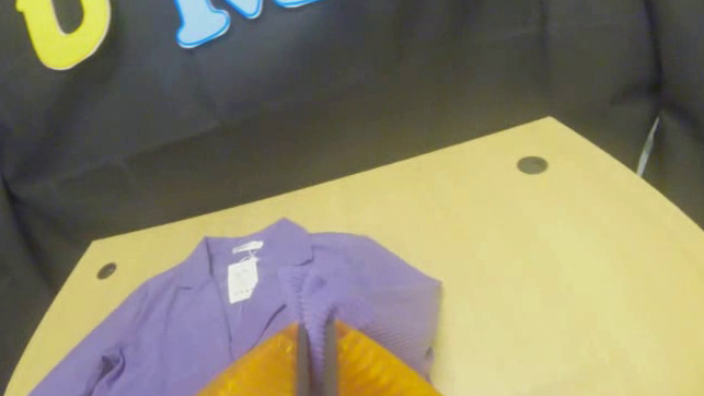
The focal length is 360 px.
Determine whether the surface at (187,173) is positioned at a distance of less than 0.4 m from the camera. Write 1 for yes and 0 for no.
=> 0
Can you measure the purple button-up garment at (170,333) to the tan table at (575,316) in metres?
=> about 0.497 m
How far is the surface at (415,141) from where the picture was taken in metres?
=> about 0.647 m
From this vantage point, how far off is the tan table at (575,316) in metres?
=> about 0.304 m
